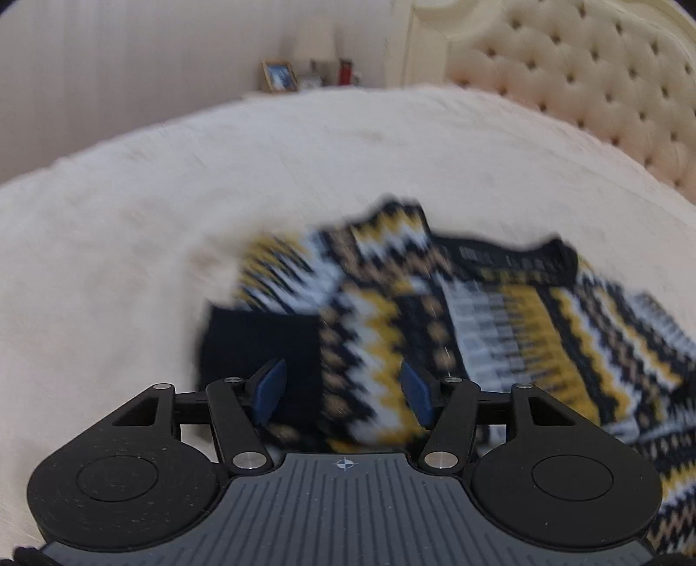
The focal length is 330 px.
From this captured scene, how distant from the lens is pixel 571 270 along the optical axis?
243 mm

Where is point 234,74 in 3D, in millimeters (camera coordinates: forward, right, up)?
(1107, -460, 927)

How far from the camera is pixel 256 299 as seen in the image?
7.54 inches

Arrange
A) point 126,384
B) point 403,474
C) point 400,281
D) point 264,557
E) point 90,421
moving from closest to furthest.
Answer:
1. point 264,557
2. point 403,474
3. point 90,421
4. point 126,384
5. point 400,281

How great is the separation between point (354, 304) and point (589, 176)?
0.755 metres

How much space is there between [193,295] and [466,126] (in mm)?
724

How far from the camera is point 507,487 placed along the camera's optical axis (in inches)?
1.88

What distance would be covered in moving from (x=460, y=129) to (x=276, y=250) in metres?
0.582

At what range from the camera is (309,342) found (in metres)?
0.170

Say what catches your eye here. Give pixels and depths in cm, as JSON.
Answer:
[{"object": "sweater", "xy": [435, 314], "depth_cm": 18.8}]

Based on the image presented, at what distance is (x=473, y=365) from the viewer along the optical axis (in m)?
0.163

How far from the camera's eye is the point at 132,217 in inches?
9.53

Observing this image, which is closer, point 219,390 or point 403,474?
point 403,474

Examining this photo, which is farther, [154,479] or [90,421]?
[90,421]

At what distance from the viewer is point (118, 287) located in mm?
189

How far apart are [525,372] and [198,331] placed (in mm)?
194

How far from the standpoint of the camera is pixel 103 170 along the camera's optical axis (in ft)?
0.971

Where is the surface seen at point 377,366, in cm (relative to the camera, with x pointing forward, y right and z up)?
(16.1, 1.9, -3.8)
